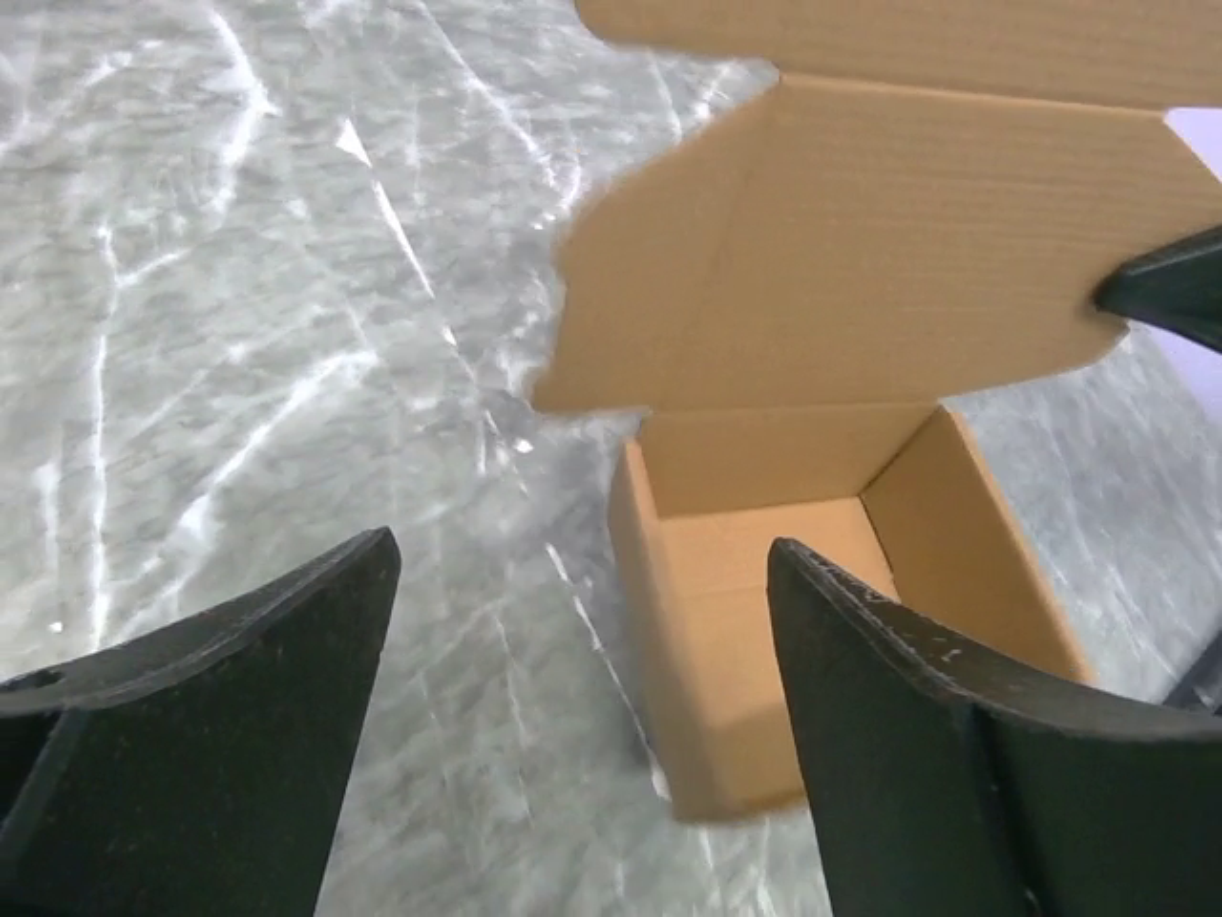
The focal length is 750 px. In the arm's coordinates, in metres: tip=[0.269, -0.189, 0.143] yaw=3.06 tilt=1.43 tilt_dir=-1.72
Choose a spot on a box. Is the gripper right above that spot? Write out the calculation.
Box: at (884, 239)
Going straight down, the gripper lands at: (424, 691)
Gap right in the image ≈ 0.059 m
Gap up in the image ≈ 0.078 m
Image right, in the arm's axes = (cos(yaw), sin(yaw)) = (cos(3.06), sin(3.06)) = (-0.997, 0.082)
Image up, in the arm's axes = (-sin(yaw), cos(yaw)) = (-0.082, -0.997)
Move = gap right × image right + gap up × image up = 0.059 × (-0.997, 0.082) + 0.078 × (-0.082, -0.997) = (-0.065, -0.073) m
New position = tip + move = (0.269, -0.189) + (-0.065, -0.073) = (0.204, -0.262) m
Length of the move = √((-0.065)² + (-0.073)²) = 0.098 m
Lined up (within 0.02 m)? 0.098 ≥ 0.02, so no
